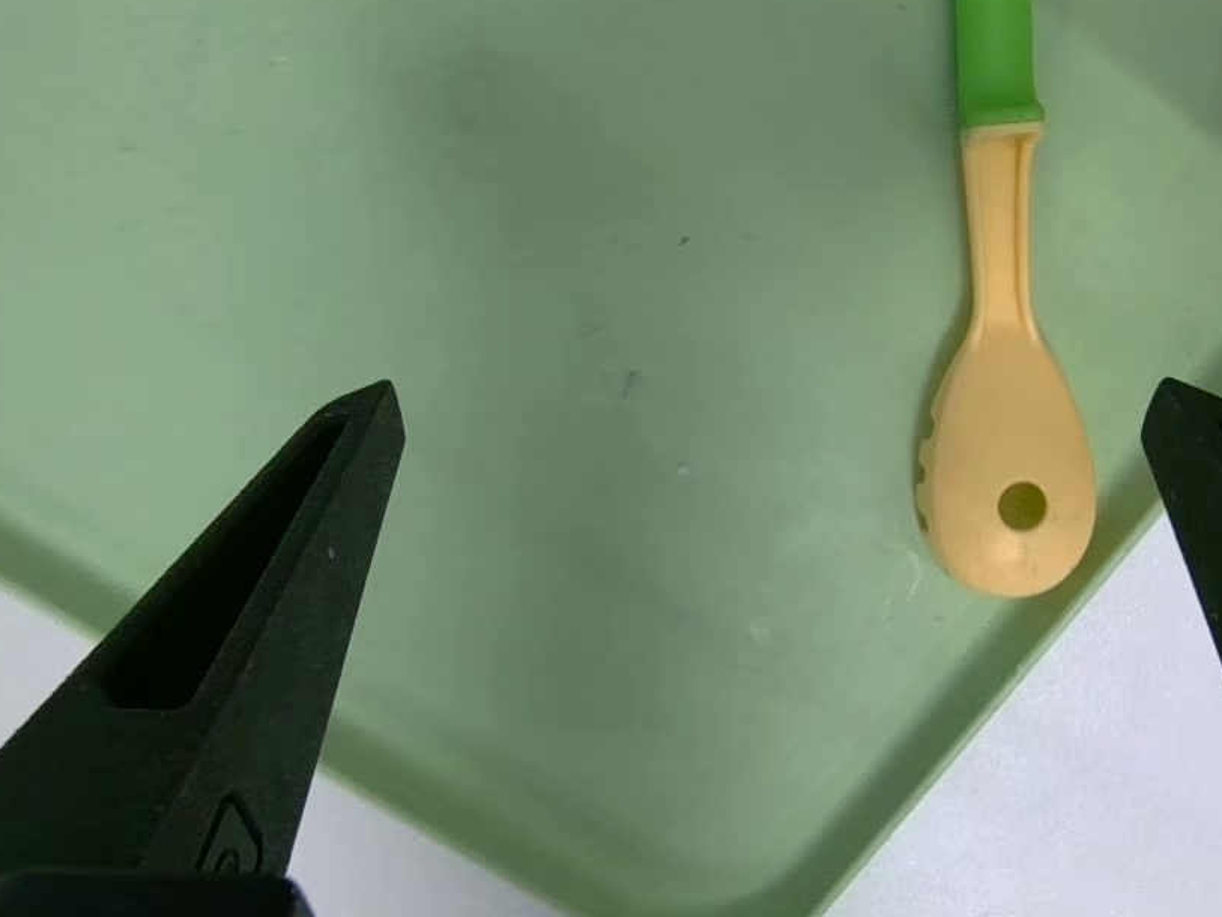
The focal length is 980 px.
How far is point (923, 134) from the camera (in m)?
0.20
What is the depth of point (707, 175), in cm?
20.3
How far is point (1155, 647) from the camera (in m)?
0.23
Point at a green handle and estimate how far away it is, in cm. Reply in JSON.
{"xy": [988, 62], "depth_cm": 18.6}
